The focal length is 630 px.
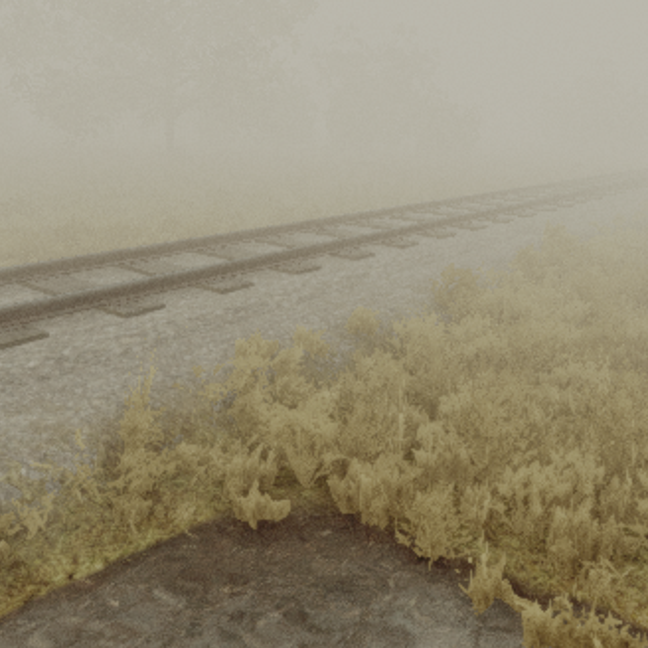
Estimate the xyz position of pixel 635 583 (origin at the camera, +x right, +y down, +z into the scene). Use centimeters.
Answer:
(197, 164, 375)

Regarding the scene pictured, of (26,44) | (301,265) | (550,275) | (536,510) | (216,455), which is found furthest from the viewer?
(26,44)

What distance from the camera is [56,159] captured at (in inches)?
1057

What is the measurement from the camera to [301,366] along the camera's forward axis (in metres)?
6.38

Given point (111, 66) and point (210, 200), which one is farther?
point (111, 66)

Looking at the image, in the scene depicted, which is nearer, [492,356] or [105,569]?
[105,569]

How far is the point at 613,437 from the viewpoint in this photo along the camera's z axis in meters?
4.71

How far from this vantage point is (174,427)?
210 inches

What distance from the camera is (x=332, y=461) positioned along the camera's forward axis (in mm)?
5036

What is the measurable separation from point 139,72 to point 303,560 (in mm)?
33716

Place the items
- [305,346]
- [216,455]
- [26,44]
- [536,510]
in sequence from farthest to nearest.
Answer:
[26,44], [305,346], [216,455], [536,510]

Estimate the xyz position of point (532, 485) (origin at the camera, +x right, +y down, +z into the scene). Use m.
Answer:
(1.44, 1.11, 4.17)

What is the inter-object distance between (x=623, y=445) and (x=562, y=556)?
129 cm

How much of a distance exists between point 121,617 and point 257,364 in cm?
220

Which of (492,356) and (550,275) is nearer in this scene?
(492,356)

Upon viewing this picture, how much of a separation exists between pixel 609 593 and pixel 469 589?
85cm

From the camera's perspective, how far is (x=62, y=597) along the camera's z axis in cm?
405

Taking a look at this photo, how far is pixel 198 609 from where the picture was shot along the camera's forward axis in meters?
3.90

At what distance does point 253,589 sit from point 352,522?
849 mm

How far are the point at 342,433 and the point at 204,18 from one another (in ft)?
102
